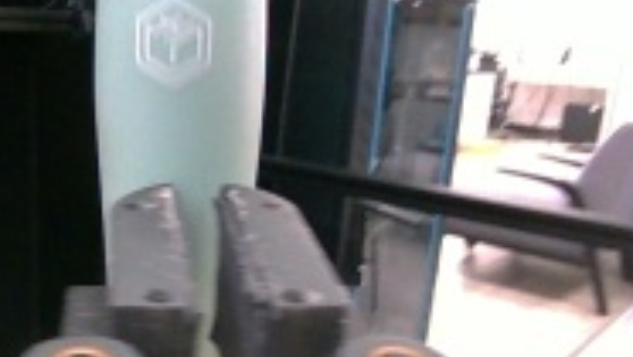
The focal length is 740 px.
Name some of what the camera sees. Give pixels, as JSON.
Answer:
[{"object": "whisk handle", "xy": [182, 25]}]

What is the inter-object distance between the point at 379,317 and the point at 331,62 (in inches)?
32.45

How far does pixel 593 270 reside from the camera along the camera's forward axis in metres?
3.167

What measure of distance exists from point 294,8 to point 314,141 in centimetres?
26.8

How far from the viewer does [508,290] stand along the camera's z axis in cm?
331.9

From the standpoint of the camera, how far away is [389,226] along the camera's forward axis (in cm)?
195.2

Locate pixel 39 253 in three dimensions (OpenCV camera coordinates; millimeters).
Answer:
(-523, 141, 1330)

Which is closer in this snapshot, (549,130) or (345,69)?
(345,69)

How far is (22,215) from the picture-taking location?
4.238 feet

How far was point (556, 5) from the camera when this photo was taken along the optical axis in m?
4.530

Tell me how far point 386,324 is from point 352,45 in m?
0.897

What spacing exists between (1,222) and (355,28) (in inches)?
29.27

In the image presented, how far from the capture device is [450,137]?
2041mm

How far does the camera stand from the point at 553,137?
4.591m

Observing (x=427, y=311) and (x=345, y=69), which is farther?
(x=427, y=311)

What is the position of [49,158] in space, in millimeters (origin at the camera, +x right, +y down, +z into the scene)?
(-492, -40, 1310)

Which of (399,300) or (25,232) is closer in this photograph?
(25,232)

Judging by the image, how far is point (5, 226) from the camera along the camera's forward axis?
4.157 ft
